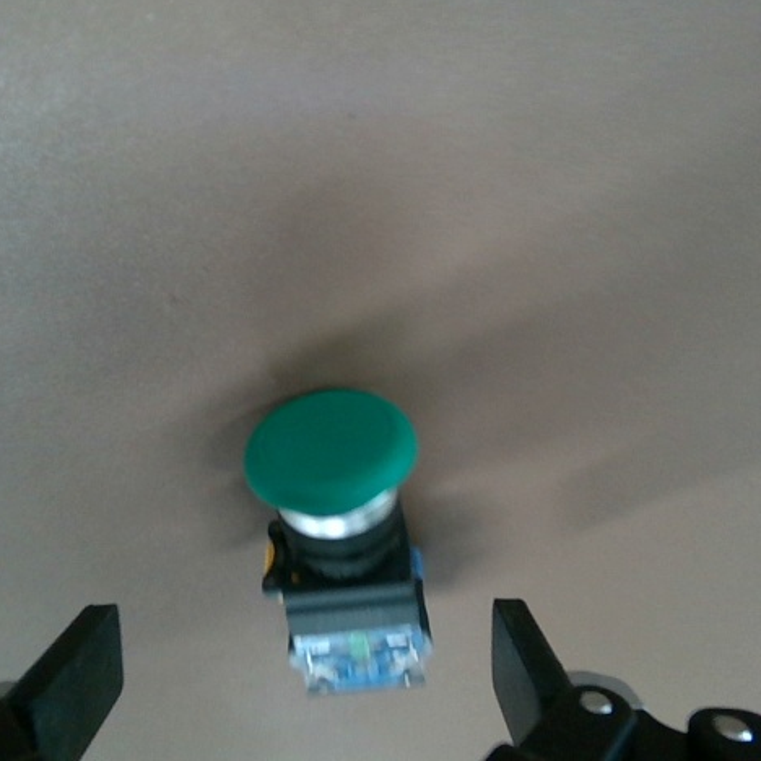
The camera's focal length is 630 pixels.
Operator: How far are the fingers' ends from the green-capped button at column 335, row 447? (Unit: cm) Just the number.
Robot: 5.5
